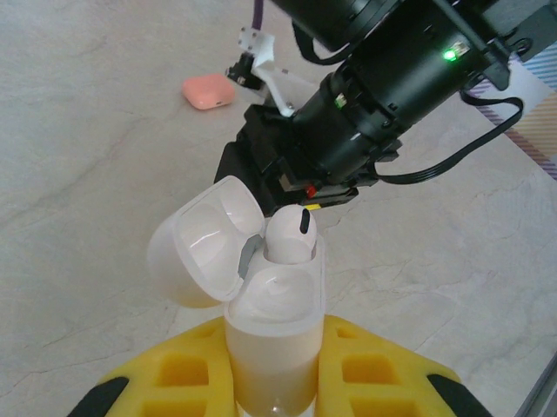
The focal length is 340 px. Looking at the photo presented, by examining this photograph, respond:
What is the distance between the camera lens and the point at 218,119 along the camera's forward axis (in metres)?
0.404

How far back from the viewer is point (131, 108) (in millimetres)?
373

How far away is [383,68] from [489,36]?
4.7 cm

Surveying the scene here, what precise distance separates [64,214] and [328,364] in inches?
11.32

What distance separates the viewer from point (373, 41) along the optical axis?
0.177 meters

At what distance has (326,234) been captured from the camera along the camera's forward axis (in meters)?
0.356

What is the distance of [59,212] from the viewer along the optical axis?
28.3cm

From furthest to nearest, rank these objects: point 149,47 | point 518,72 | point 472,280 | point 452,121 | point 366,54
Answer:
1. point 518,72
2. point 452,121
3. point 149,47
4. point 472,280
5. point 366,54

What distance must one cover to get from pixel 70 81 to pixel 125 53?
8.5 cm

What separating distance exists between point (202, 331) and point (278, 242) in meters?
0.027

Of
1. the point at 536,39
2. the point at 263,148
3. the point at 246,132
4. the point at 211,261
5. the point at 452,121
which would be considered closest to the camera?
the point at 211,261

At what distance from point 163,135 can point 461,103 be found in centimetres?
54.8

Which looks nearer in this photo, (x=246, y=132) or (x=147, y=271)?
(x=246, y=132)

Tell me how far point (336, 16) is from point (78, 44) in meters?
0.378

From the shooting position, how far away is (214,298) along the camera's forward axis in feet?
0.226

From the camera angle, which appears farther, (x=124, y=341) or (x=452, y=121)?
(x=452, y=121)

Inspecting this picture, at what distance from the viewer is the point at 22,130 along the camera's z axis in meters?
0.316

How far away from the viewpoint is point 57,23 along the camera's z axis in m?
0.414

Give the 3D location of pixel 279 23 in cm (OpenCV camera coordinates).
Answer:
(1.1, -32.1, 58.6)

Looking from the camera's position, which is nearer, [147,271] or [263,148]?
[263,148]

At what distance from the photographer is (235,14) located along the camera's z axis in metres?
0.558

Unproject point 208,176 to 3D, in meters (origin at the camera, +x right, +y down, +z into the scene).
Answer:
(-0.067, -0.034, 0.352)

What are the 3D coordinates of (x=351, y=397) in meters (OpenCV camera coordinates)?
(0.013, 0.031, 0.057)
